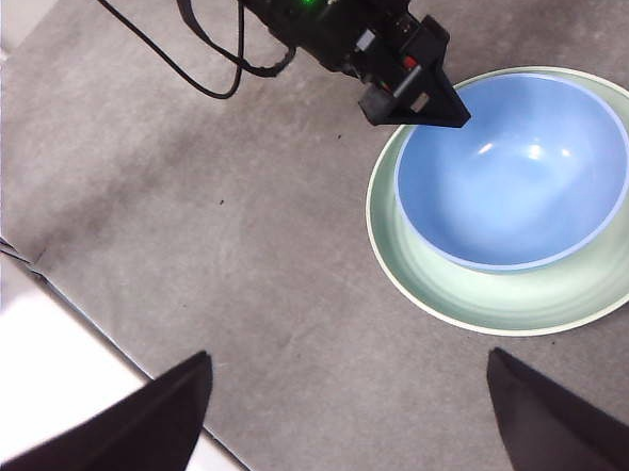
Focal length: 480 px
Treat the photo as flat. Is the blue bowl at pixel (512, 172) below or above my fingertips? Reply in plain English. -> In the photo, the blue bowl at pixel (512, 172) is above the fingertips.
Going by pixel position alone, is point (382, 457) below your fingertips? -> Yes.
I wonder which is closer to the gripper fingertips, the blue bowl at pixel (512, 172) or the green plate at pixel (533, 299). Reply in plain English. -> It's the green plate that's closer.
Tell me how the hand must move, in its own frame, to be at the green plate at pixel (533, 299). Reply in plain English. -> It's 118 mm to the right, 71 mm down and 174 mm forward in the gripper's frame.
